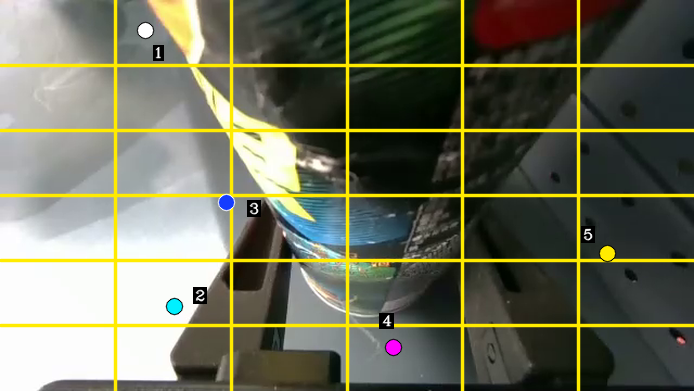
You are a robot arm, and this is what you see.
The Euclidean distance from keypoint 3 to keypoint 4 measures 0.116 m.
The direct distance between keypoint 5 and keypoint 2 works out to 0.208 m.
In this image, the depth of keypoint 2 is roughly 0.177 m.
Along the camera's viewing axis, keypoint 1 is 0.255 m out.
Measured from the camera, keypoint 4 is 0.166 m away.
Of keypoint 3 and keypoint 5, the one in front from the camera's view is keypoint 5.
